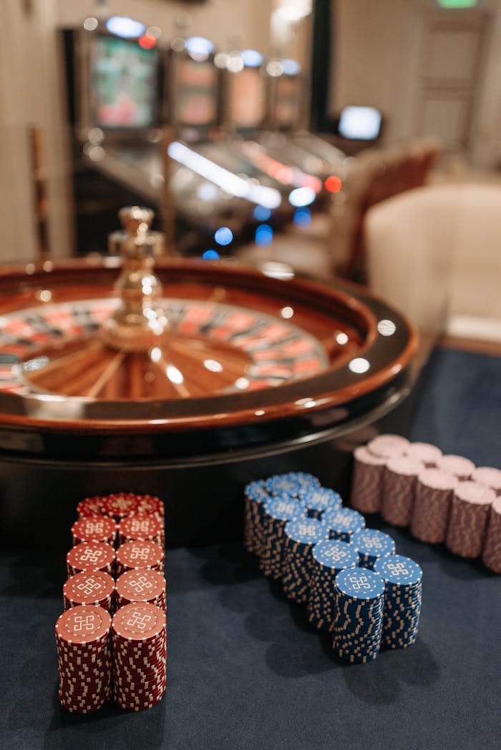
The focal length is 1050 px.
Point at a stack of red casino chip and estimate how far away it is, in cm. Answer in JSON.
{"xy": [139, 655], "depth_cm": 80.5}
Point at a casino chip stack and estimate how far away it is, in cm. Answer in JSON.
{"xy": [84, 658], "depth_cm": 80.0}
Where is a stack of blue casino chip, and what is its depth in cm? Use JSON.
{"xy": [358, 615], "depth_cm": 85.4}
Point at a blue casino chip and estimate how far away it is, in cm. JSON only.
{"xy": [360, 583], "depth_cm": 87.0}
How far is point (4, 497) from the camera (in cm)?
96.8
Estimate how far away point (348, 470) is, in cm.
106.8
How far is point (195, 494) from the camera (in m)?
0.982
